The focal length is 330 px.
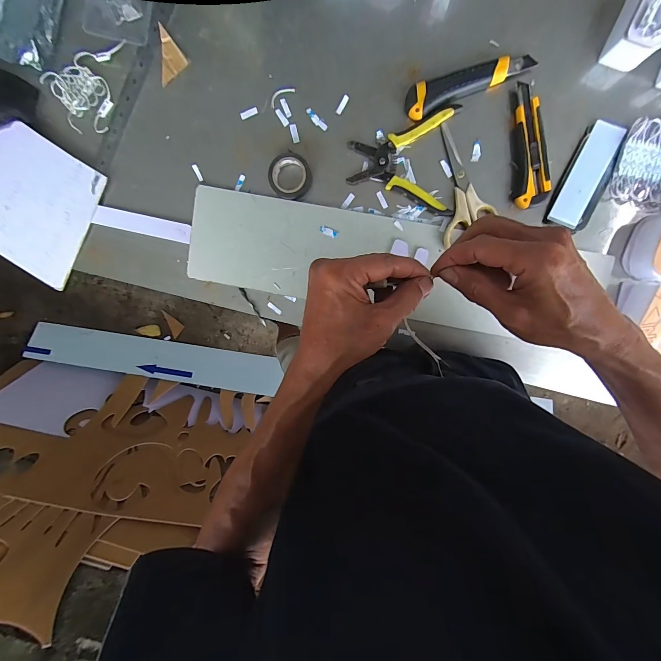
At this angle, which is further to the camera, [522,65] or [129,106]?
[129,106]

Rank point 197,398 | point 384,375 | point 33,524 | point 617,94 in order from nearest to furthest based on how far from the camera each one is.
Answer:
point 384,375 < point 617,94 < point 33,524 < point 197,398

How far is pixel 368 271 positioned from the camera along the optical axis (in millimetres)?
254

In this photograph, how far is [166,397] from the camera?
49.52 inches

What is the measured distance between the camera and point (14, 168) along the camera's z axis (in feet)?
1.67

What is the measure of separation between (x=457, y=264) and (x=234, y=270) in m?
0.36

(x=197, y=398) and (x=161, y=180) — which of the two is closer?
(x=161, y=180)

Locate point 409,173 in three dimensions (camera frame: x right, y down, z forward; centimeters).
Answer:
(11.2, -22.3, 47.2)

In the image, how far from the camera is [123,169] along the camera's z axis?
1.676 feet

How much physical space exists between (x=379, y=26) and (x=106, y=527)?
1.15 meters

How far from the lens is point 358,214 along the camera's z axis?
0.48 metres

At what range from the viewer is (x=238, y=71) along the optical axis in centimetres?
48.0

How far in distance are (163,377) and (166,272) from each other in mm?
899

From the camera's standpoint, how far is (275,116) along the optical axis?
1.570ft

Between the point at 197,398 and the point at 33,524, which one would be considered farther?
the point at 197,398

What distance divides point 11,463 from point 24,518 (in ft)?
0.84

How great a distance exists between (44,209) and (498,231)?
0.64 m

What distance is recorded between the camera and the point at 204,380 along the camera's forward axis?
1.32 metres

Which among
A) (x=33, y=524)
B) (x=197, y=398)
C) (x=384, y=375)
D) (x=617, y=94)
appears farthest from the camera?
(x=197, y=398)

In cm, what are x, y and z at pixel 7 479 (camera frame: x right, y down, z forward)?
(-85.8, 39.5, 88.4)

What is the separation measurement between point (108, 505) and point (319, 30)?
3.654ft

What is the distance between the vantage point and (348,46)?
0.46 metres

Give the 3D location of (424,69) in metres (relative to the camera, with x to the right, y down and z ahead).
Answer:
(0.127, -0.354, 0.451)
